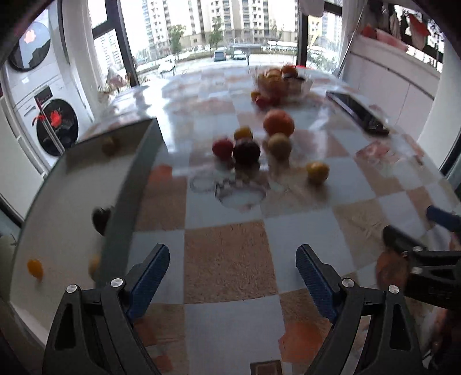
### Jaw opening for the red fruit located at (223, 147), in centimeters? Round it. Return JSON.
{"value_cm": 2}

